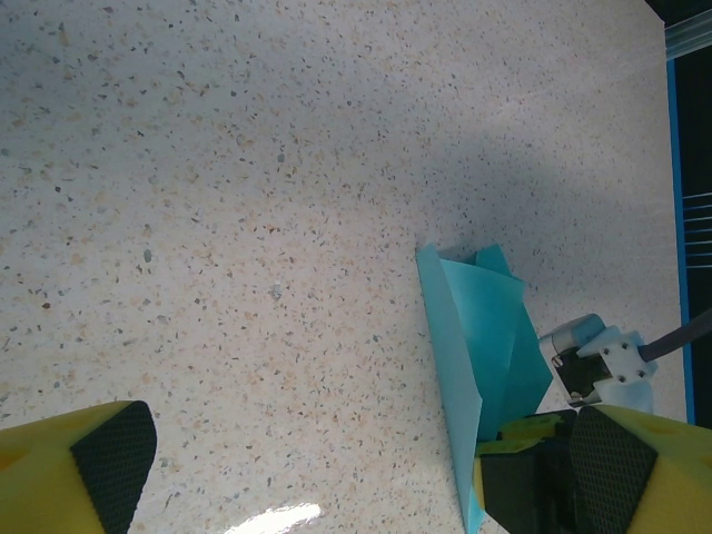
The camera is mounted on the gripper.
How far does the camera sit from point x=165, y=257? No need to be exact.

19 cm

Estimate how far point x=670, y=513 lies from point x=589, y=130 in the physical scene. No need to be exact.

49 cm

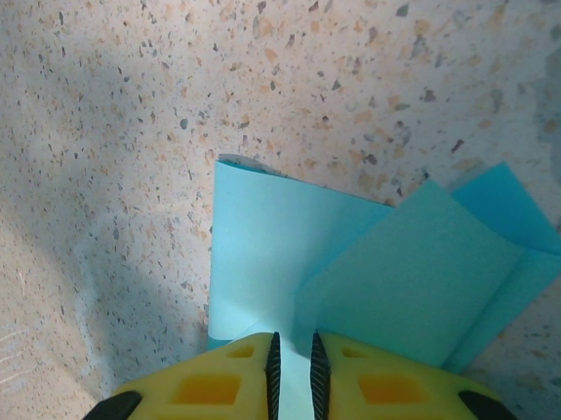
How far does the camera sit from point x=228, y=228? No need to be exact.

11 cm

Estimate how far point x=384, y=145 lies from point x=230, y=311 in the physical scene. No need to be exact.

7 cm

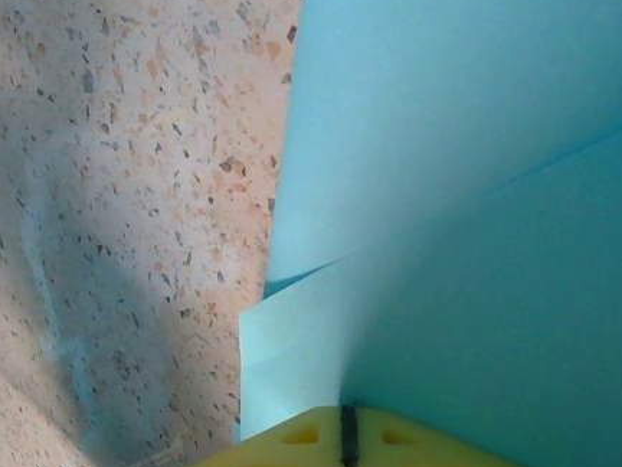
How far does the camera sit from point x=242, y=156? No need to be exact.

9 cm

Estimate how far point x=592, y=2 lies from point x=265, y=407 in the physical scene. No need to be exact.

8 cm

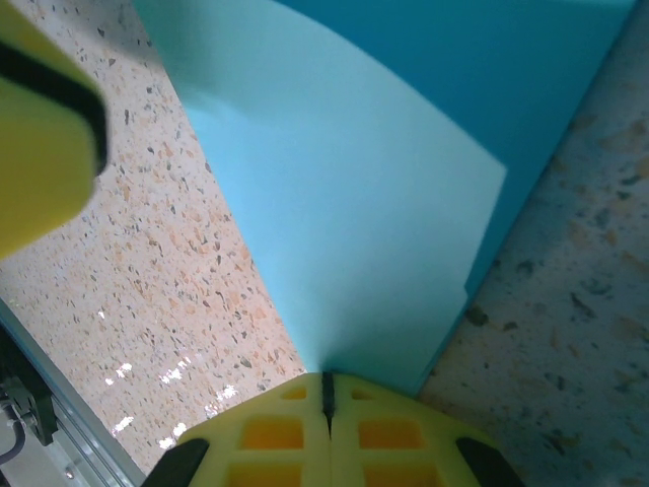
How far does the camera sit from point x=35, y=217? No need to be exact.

5 cm

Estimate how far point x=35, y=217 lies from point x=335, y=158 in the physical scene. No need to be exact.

5 cm

